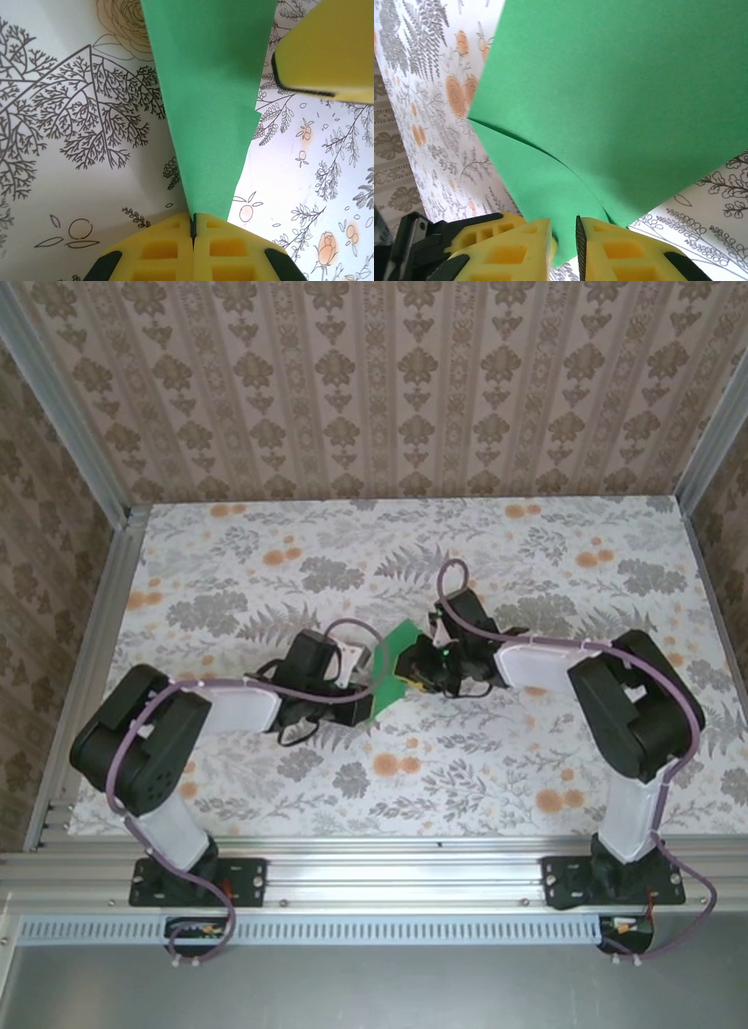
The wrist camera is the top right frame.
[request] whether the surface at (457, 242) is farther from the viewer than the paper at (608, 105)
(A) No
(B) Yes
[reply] B
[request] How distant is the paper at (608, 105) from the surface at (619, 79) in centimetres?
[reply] 1.1 cm
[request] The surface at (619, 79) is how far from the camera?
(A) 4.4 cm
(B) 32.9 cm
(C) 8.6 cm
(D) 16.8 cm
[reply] C
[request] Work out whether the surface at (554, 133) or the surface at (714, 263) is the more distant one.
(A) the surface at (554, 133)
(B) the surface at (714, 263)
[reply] A
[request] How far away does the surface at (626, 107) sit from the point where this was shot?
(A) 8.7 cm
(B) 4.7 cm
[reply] A
